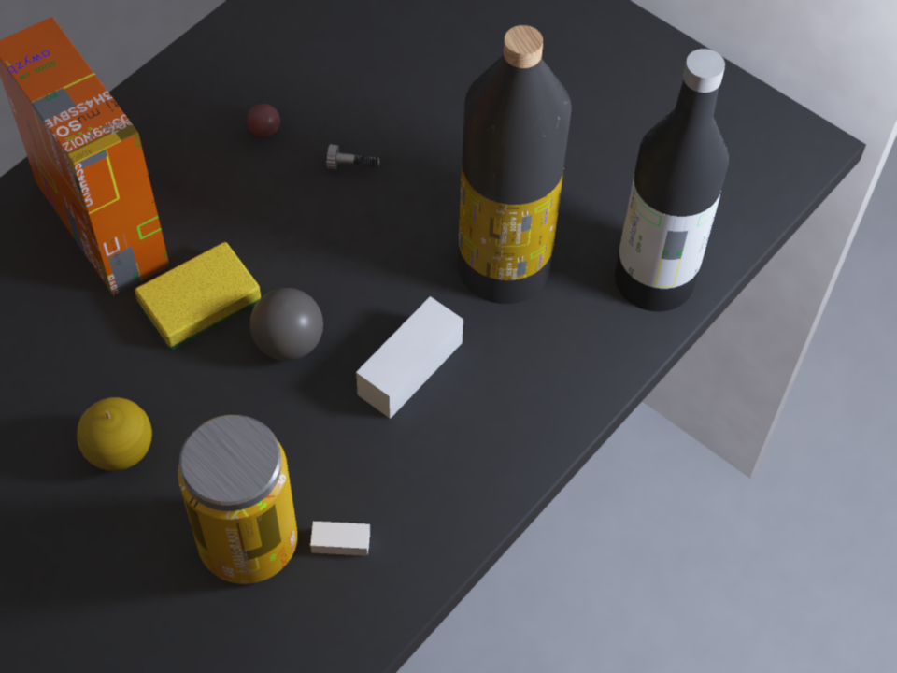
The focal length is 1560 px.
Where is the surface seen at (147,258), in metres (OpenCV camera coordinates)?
(-0.278, -0.072, 1.439)

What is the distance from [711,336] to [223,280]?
0.84 meters

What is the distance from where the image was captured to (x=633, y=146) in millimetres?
1557

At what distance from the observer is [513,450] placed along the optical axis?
1.38m

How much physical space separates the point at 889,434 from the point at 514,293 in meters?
1.05

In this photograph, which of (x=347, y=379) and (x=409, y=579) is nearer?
(x=409, y=579)

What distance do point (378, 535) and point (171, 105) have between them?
0.52m

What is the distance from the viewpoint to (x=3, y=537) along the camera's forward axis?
1.32 meters

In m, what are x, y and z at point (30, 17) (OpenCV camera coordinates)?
(-0.721, -0.550, 2.686)

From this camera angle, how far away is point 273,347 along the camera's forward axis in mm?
1376

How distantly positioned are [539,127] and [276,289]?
298 mm

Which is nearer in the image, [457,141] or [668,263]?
[668,263]

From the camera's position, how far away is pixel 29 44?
1.35 metres

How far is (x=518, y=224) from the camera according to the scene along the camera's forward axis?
1348 millimetres

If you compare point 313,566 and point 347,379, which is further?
point 347,379

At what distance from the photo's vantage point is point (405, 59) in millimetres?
1611

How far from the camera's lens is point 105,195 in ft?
4.38
